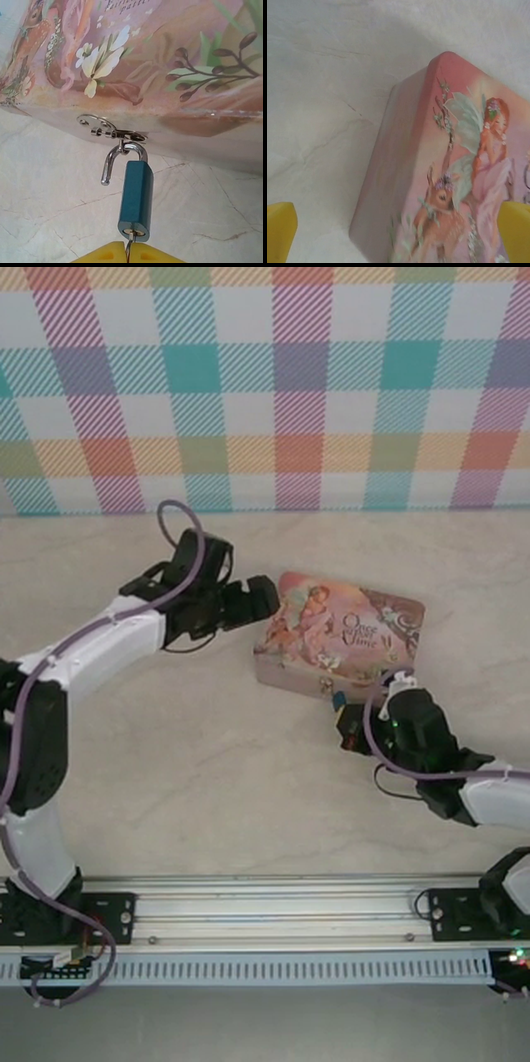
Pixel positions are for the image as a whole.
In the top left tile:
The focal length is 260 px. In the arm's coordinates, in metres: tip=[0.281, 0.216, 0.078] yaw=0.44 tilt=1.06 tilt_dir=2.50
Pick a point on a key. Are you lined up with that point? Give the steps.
Key: at (129, 244)
Going straight down, the gripper lands at: (209, 261)
Error right in the picture ~ 0.005 m, ignoring height (the point only appears left of the landing spot because of the viewpoint)
Error up in the picture ~ 0.003 m
Picture right, in the arm's axes = (cos(yaw), sin(yaw)) = (cos(0.44), sin(0.44)) = (0.905, 0.426)
Picture up, in the arm's axes = (-sin(yaw), cos(yaw)) = (-0.426, 0.905)
Move = error right * picture right + error up * picture up = 0.005 * (0.905, 0.426) + 0.003 * (-0.426, 0.905) = (0.003, 0.005) m
New position = tip + move = (0.281, 0.216) + (0.003, 0.005) = (0.284, 0.221) m
Distance to move = sqrt(0.003**2 + 0.005**2) = 0.006 m
Lined up (within 0.02 m)? 0.006 < 0.02, so yes
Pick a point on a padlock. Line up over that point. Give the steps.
Padlock: at (135, 198)
Going straight down, the gripper lands at: (209, 261)
Error right in the picture ~ 0.008 m, ignoring height (the point only appears left of the landing spot because of the viewpoint)
Error up in the picture ~ 0.019 m
Picture right, in the arm's axes = (cos(yaw), sin(yaw)) = (cos(0.44), sin(0.44)) = (0.905, 0.426)
Picture up, in the arm's axes = (-sin(yaw), cos(yaw)) = (-0.426, 0.905)
Move = error right * picture right + error up * picture up = 0.008 * (0.905, 0.426) + 0.019 * (-0.426, 0.905) = (-0.001, 0.021) m
New position = tip + move = (0.281, 0.216) + (-0.001, 0.021) = (0.280, 0.237) m
Distance to move = sqrt((-0.001)**2 + 0.021**2) = 0.021 m
Lined up before the move (within 0.02 m)? 0.021 >= 0.02, so no
